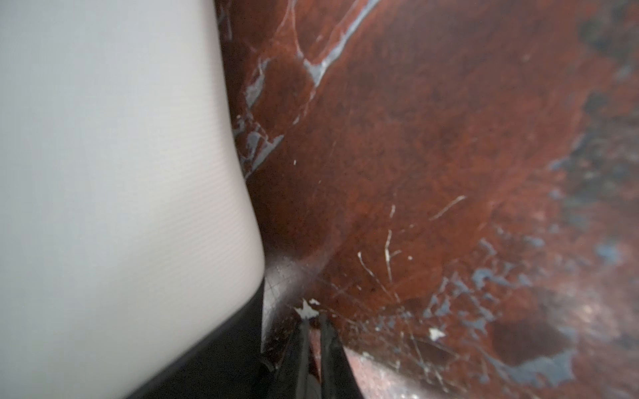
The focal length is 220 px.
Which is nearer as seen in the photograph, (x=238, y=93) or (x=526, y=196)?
(x=526, y=196)

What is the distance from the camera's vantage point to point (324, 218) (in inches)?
3.41

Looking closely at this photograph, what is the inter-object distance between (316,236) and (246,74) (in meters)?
0.07

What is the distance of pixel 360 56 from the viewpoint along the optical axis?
67 mm

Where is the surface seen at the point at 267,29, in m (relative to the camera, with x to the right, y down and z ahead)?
(-0.016, -0.058, 0.081)

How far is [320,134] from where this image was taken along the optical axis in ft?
0.26

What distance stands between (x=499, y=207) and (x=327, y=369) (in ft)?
0.21

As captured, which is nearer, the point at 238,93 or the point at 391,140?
the point at 391,140

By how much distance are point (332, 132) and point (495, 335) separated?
2.99 inches

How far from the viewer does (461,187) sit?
2.44 inches

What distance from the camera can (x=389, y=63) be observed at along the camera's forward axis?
0.06m

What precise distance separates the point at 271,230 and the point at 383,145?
0.195 ft

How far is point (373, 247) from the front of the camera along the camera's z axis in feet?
0.26

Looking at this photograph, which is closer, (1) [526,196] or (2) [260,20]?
(1) [526,196]

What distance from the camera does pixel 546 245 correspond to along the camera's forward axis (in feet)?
0.18

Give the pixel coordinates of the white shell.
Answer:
[120, 173]

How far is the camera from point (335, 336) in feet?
0.26

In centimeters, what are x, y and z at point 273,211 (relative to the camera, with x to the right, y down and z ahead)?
(-1.7, 0.5, 9.9)
